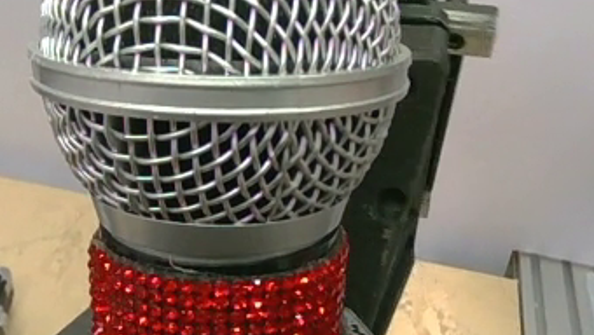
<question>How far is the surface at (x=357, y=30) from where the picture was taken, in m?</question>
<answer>0.094 m</answer>
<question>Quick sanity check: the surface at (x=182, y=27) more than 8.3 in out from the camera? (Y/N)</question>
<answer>N</answer>
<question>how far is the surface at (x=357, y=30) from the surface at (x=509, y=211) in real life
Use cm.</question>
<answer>64.5 cm</answer>
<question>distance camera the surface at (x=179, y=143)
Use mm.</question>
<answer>88 mm</answer>
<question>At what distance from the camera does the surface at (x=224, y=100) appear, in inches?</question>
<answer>3.4 in</answer>
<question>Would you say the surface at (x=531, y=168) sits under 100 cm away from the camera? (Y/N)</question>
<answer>Y</answer>
